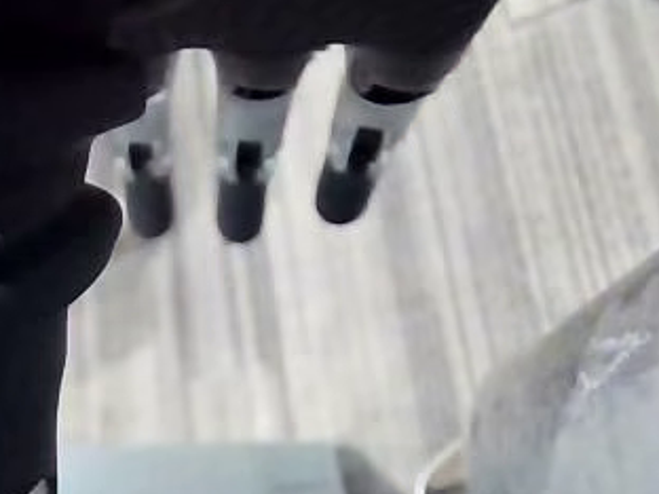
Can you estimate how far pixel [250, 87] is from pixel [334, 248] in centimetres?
Straight line: 41.0 cm.
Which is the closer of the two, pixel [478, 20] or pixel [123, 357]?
pixel [478, 20]
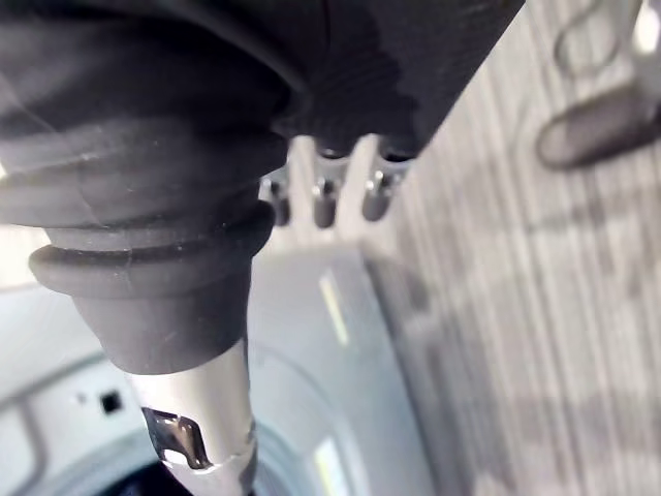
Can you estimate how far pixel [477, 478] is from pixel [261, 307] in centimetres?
Straight line: 47.9 cm.
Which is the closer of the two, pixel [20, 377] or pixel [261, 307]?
pixel [20, 377]
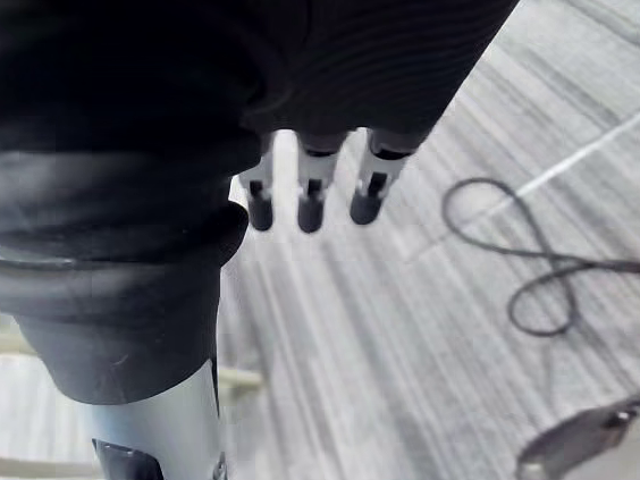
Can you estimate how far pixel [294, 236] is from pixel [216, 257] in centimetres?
Straight line: 60.4 cm.
